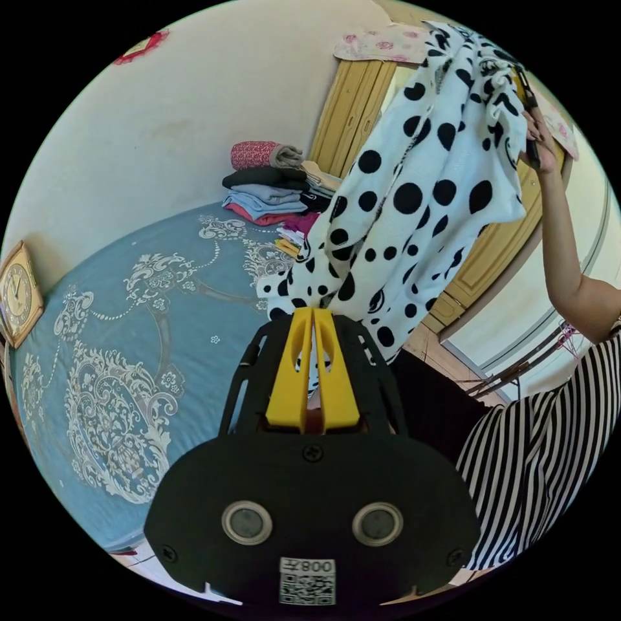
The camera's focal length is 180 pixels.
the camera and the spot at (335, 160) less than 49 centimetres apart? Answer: No.
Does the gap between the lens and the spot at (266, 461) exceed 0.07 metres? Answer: No.
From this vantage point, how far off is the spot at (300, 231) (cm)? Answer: Approximately 72.2 centimetres.
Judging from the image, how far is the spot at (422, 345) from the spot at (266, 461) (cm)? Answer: Approximately 177.5 centimetres.
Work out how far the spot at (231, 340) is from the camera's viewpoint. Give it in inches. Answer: Approximately 17.2 inches.
